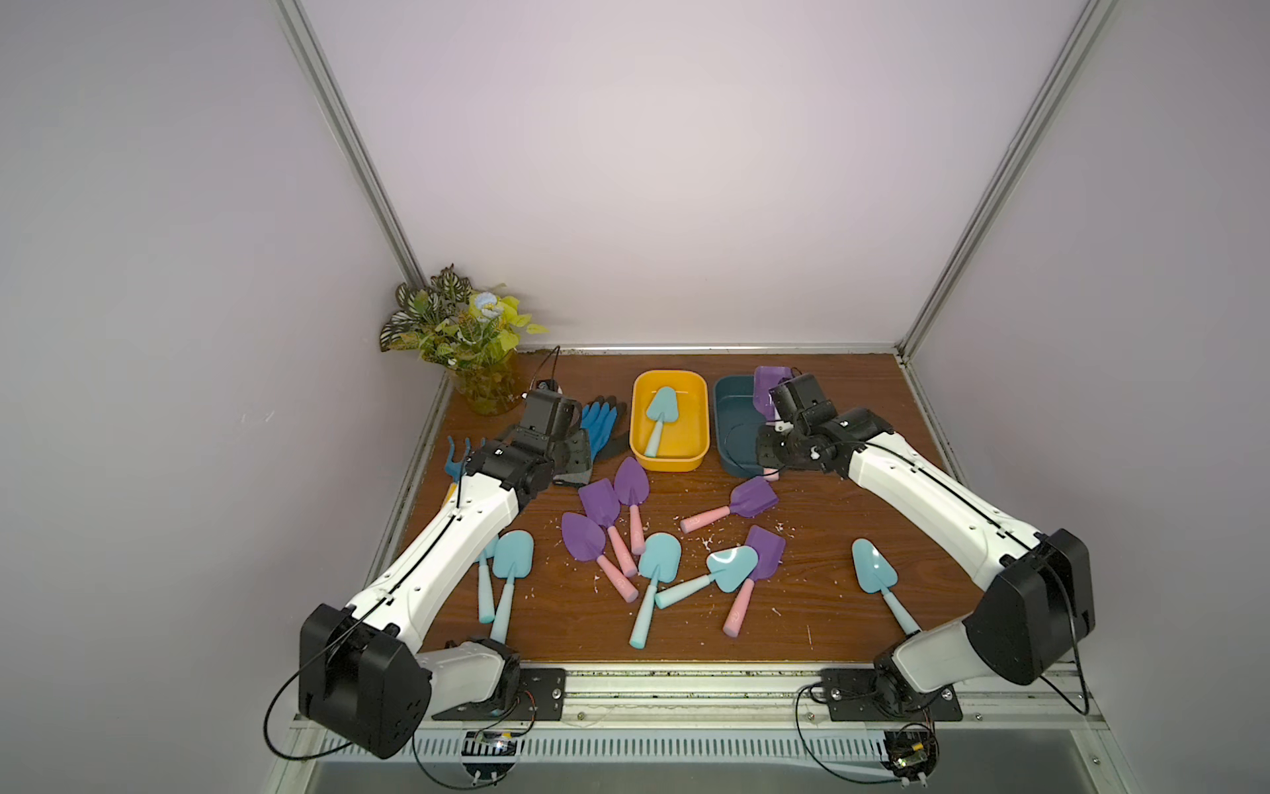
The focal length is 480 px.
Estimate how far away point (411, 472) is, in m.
1.070
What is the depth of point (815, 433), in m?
0.601
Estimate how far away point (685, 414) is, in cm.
109.0
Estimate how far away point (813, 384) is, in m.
0.650
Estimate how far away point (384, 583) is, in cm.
44.0
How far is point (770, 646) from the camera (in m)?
0.798
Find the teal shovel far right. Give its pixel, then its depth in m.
(875, 574), 0.857 m
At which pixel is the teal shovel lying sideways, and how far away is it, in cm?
(727, 568), 87.5 cm
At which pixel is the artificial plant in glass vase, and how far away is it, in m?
(471, 330), 0.996 m
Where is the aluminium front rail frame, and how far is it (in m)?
(637, 730), 0.729 m
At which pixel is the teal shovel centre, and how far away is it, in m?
(659, 557), 0.884 m
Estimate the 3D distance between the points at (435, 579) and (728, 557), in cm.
56.8
